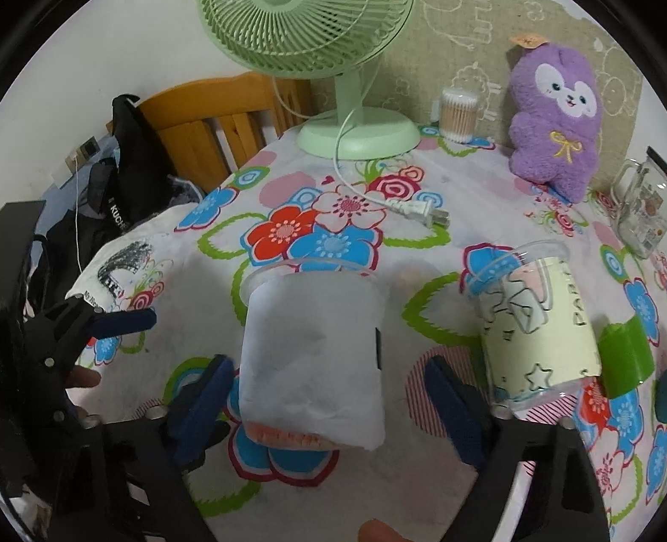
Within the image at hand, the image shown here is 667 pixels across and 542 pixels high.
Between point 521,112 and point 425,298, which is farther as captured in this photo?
point 521,112

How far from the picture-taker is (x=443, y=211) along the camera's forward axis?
0.628 feet

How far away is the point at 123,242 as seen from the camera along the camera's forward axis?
42.1 cm

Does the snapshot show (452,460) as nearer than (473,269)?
Yes

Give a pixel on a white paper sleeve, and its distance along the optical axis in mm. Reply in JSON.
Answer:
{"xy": [313, 361], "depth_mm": 86}

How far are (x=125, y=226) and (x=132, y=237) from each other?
238 millimetres

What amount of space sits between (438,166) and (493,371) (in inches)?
9.56

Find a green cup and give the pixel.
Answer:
(624,358)

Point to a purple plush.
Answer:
(556,120)

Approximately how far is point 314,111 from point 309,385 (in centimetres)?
48.3

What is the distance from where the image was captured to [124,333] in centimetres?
13.9

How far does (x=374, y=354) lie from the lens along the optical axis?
0.10 m

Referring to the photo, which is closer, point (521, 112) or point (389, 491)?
point (389, 491)

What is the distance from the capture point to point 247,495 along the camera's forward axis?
10.1 centimetres

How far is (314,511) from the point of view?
3.72 inches

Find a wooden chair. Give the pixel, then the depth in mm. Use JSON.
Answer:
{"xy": [203, 99], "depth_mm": 446}

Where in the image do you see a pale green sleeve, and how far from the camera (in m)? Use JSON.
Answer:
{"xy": [539, 324], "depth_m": 0.088}

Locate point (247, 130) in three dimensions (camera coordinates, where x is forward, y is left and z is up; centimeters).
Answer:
(49.0, 18.5, 30.8)

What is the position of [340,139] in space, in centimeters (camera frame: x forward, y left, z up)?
(29.1, -0.8, 16.1)

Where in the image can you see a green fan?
(331, 55)

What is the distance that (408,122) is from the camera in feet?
1.03

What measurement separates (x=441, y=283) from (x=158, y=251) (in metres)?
0.27

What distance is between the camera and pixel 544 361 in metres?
0.08
